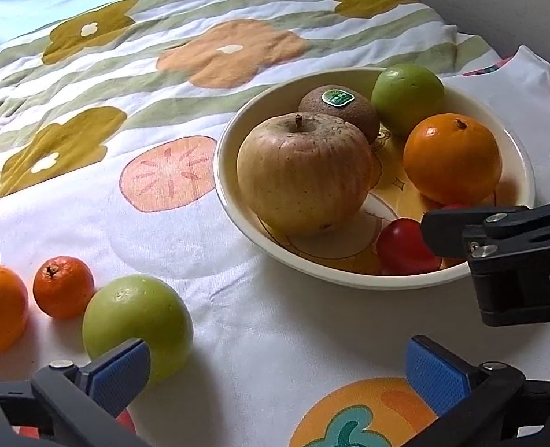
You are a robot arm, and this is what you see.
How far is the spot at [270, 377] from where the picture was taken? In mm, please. Estimated at 205mm.
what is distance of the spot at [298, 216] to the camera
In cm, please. It's 21.9cm away.
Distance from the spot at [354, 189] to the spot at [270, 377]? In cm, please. Approximately 10.3cm.
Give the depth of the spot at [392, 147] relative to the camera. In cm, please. 30.0cm or so.
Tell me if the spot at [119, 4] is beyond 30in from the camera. yes
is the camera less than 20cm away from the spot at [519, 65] no
